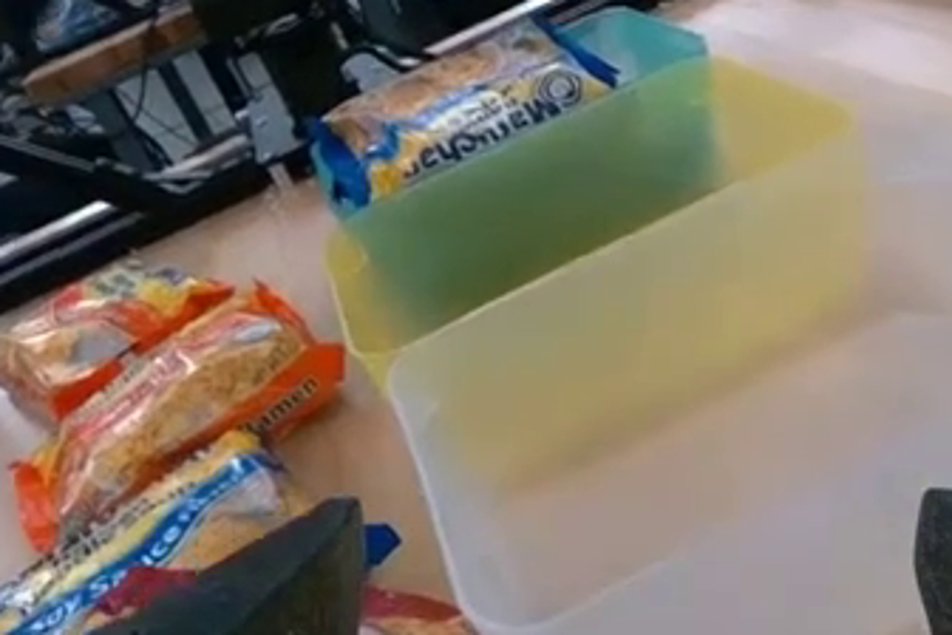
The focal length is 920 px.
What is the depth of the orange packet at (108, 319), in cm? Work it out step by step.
Physical size ≈ 10.8 cm
Endpoints: (10, 392), (177, 270)
Apparent size = √((177 − 10)² + (392 − 270)²) = 207 px
Depth = focal length × physical size / apparent size = 920 × 10.8 / 207 = 48.0 cm
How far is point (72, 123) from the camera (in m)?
2.041
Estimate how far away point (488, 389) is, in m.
0.293
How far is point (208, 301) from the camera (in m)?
0.490
